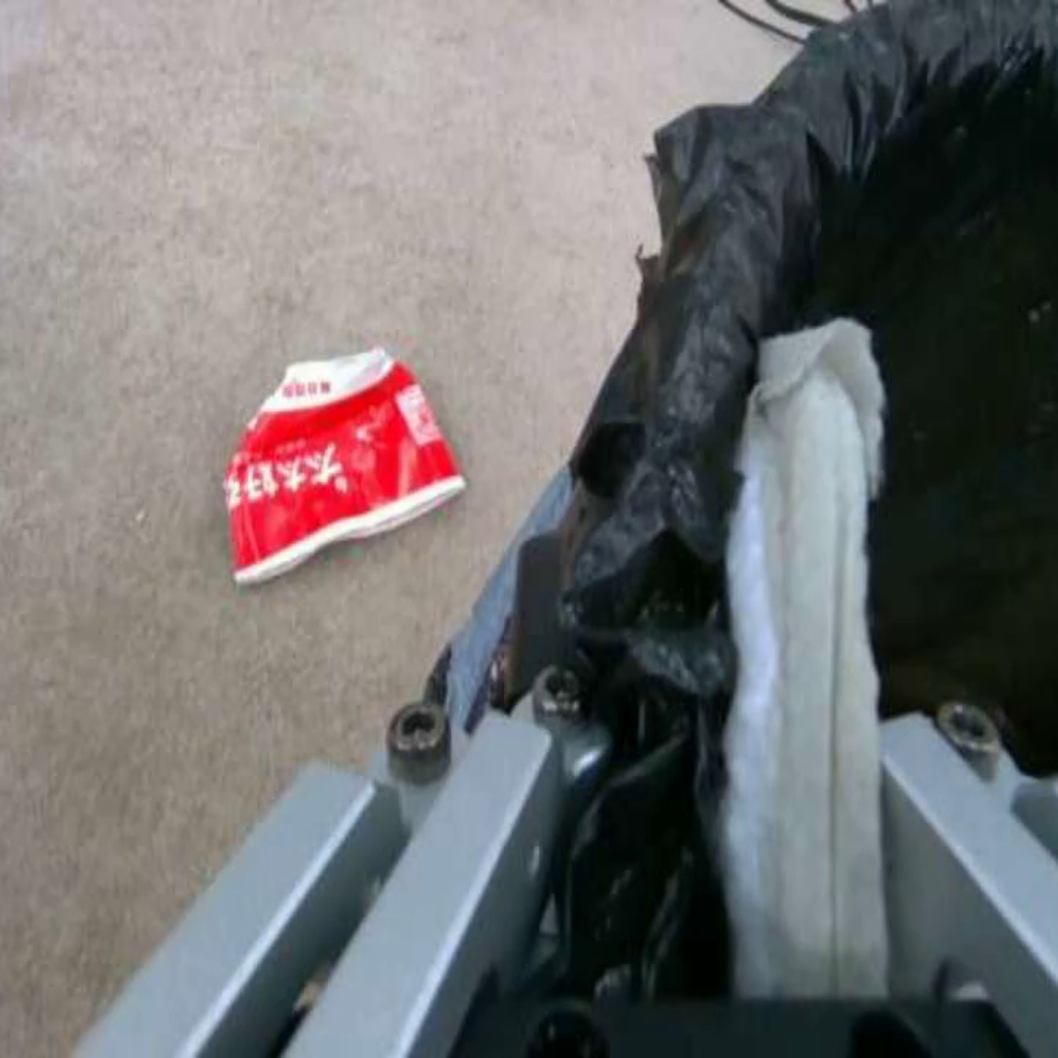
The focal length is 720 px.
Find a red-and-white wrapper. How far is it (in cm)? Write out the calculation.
Position in the image: (341, 457)
Endpoints: (224, 494), (430, 410)
Span in the image = sqrt((430 - 224)^2 + (494 - 410)^2) = 222 px
Physical span: about 14.5 cm
Depth = focal length * physical span / span in the image = 720 * 14.5 / 222 = 47.0 cm
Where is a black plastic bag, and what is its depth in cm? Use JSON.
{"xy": [998, 185], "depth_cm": 15.3}
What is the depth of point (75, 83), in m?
0.677
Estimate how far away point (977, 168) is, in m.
0.149
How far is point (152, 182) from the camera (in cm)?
63.2
